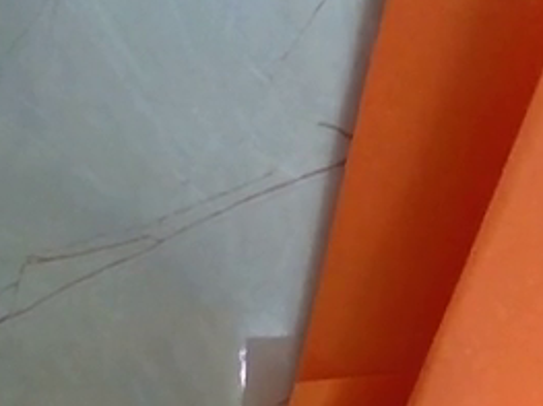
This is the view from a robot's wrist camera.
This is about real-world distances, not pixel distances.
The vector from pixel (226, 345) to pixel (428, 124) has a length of 3.2 centimeters.
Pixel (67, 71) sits 7.1 centimeters from the camera.
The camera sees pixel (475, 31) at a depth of 8.8 centimeters.
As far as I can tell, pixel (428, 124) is 8.9 centimeters from the camera.
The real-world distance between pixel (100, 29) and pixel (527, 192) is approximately 4.8 centimeters.
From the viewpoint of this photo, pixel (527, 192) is 9.1 centimeters away.
